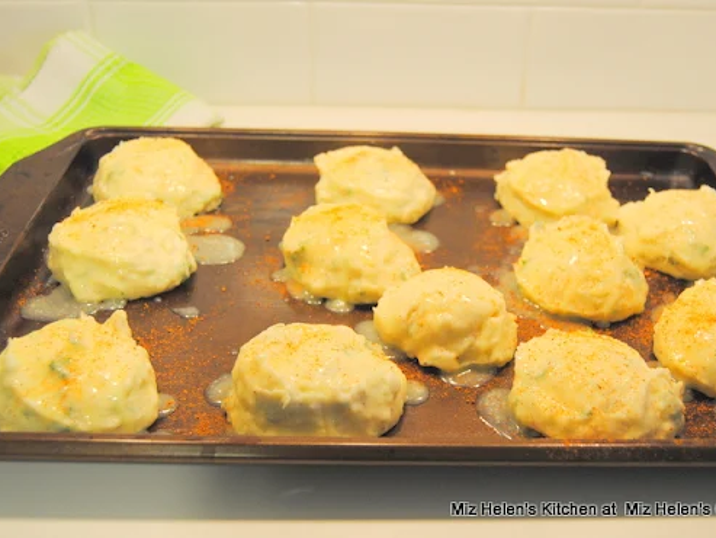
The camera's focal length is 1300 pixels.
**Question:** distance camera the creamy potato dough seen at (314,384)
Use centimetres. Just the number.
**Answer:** 56.7

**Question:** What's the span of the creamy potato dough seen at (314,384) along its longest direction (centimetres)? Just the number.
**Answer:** 7.7

